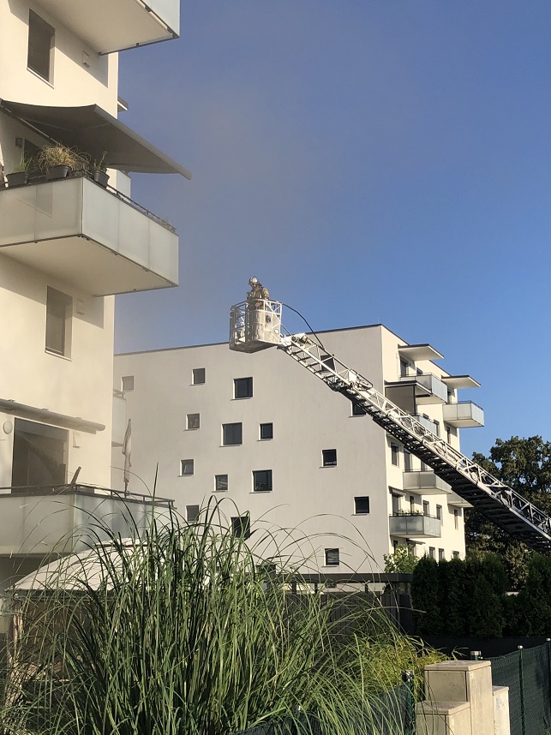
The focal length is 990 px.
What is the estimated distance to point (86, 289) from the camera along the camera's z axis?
66.1 feet

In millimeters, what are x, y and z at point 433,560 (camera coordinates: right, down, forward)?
(3048, 3736, 19124)

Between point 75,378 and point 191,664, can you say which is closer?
point 191,664

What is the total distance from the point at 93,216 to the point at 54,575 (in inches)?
513

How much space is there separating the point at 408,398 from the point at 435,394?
12.3 ft

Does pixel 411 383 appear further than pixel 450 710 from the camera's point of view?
Yes

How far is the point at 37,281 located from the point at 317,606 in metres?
14.3

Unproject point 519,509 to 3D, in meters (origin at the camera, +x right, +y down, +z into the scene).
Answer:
(7.43, 4.31, 30.11)

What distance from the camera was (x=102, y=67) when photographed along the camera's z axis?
21679 millimetres

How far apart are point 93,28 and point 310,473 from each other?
1251 inches

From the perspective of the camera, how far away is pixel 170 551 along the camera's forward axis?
476 centimetres

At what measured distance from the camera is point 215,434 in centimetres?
5207

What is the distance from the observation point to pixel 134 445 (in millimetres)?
49639

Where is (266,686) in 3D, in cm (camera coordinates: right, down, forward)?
(-4, 152, 469)

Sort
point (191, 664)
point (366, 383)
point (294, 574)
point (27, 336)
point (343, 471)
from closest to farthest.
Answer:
point (191, 664)
point (294, 574)
point (27, 336)
point (366, 383)
point (343, 471)

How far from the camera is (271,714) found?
14.7 feet

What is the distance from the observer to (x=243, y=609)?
15.7 feet

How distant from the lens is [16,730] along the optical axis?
4.38 metres

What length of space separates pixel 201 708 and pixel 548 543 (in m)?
27.6

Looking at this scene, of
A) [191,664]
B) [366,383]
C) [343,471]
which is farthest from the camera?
[343,471]

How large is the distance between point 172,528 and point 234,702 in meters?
0.89

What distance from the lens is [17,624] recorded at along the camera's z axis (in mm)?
5382

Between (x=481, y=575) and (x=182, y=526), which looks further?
(x=481, y=575)
